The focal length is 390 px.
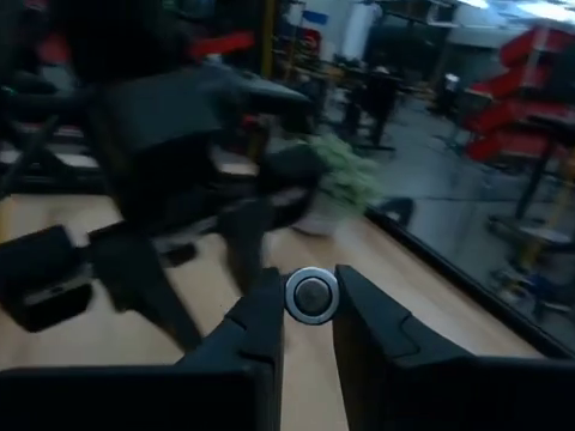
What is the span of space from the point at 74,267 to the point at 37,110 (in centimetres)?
8.4

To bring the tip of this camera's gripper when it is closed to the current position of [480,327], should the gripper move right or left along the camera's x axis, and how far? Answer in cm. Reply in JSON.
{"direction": "right", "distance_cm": 22.8}

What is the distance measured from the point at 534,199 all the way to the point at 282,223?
3621 millimetres

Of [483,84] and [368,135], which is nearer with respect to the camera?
[483,84]

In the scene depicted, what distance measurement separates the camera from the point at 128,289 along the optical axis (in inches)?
7.31

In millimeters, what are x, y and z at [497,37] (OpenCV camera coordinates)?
(2223, -1888, 4265)

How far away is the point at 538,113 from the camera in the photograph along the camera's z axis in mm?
3380

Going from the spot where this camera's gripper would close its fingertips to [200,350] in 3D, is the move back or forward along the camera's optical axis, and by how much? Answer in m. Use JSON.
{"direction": "back", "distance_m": 0.047}

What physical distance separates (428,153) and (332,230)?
450.2 cm

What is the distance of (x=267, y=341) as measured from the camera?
0.214 ft

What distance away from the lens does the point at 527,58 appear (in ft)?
11.450

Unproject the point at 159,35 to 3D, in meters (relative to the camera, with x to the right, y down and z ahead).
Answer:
(-0.069, -0.097, 0.205)

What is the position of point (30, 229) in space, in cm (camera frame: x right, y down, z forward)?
(-31.7, 1.7, 45.8)

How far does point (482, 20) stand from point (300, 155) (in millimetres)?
4993

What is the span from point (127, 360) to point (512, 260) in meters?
3.093

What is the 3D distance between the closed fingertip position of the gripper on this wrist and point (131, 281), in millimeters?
108

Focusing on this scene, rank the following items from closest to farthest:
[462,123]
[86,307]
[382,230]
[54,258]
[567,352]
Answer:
[54,258] < [86,307] < [567,352] < [382,230] < [462,123]

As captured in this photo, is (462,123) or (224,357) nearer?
(224,357)

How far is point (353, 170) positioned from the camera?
57.1 centimetres

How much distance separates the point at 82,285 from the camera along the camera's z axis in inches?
7.78

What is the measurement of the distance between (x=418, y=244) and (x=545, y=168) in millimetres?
3166

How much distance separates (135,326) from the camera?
1.162ft

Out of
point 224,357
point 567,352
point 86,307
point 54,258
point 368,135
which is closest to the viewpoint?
point 224,357

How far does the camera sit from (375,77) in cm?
473.0

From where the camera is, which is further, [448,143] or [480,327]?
[448,143]

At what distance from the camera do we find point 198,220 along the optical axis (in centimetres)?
21.5

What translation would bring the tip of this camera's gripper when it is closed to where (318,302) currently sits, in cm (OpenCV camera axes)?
(0.4, 0.2, -1.3)
